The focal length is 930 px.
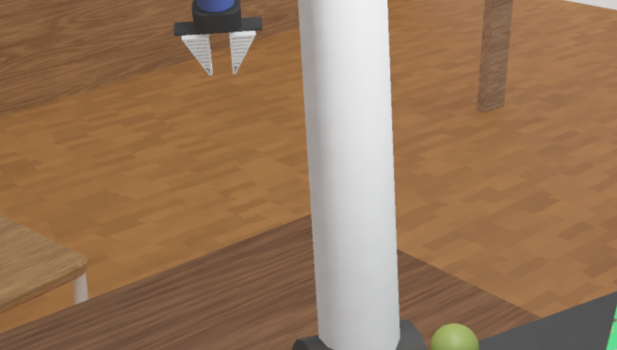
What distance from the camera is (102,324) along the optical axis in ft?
3.952

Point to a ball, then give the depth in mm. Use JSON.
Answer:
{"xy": [454, 347], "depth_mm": 1072}

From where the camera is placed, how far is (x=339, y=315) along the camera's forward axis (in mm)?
801

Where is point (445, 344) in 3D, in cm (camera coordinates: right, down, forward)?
(15.8, 19.6, 107.7)

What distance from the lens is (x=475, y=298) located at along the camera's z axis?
1262 millimetres

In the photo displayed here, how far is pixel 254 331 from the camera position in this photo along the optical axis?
1187mm

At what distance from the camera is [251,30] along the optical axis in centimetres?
115.3

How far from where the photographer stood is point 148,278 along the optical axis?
131.4cm

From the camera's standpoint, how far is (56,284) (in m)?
1.809

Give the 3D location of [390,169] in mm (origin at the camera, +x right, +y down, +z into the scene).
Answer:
(69, -5, 789)

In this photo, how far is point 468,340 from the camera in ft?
3.537
